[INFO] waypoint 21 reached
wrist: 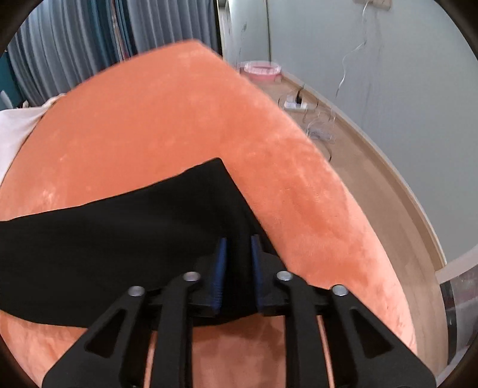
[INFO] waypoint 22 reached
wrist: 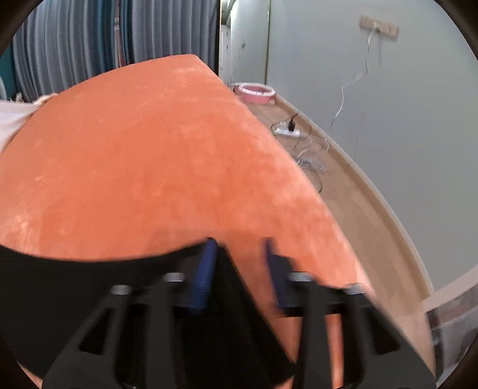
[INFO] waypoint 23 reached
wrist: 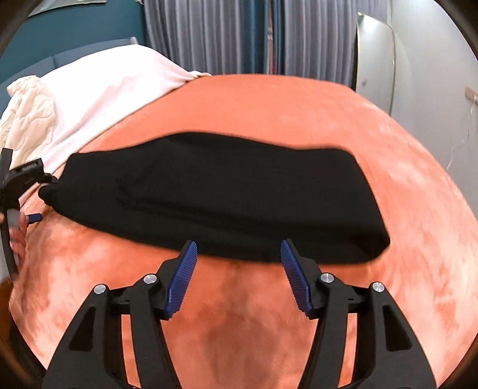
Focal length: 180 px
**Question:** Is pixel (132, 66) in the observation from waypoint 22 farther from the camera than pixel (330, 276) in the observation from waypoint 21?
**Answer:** yes

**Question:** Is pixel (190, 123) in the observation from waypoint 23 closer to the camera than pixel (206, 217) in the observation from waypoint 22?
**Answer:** no

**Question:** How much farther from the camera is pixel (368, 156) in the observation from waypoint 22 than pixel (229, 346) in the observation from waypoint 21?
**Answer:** 71.7 cm

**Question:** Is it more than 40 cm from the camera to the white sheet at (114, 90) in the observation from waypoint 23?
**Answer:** yes

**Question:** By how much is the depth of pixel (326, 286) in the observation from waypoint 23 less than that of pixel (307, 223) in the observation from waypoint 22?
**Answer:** 7.7 cm

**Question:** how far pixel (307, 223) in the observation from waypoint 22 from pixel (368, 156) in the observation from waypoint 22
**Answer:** 96.7 cm

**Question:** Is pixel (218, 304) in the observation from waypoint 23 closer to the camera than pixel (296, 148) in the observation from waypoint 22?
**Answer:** yes

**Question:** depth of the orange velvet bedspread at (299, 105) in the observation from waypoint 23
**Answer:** 52.8 cm

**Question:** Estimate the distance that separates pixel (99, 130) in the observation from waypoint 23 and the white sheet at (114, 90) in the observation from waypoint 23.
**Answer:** 20.4 cm

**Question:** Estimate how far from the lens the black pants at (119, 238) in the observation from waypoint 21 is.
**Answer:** 12.7 cm

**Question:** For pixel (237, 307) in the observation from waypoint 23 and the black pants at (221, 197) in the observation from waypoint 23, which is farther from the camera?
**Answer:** the black pants at (221, 197) in the observation from waypoint 23

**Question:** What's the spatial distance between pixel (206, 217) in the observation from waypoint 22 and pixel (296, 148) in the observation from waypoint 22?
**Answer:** 108.6 cm

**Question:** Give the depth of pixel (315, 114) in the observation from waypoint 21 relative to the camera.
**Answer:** 112.5 cm

